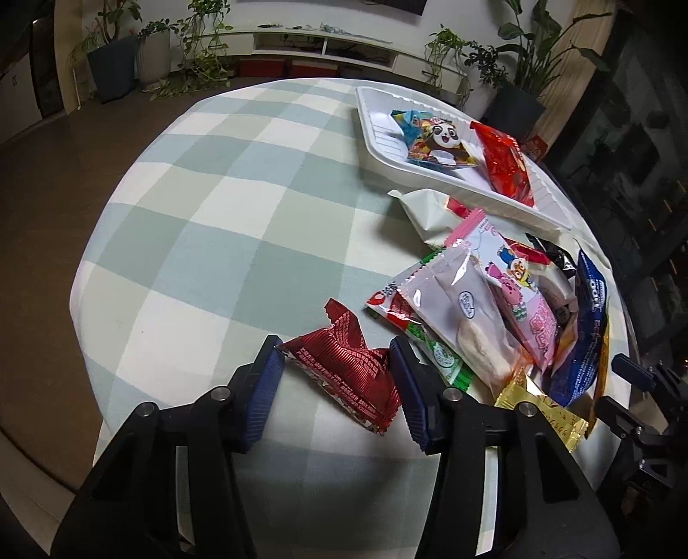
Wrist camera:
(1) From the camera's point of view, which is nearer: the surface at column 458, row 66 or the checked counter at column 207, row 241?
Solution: checked counter at column 207, row 241
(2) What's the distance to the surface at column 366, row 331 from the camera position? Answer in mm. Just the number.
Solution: 136
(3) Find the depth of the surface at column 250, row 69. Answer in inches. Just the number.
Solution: 55.6
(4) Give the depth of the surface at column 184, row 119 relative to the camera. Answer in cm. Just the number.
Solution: 21.9
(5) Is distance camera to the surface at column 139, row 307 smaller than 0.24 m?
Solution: Yes.
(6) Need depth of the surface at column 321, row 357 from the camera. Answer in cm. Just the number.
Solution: 10.4
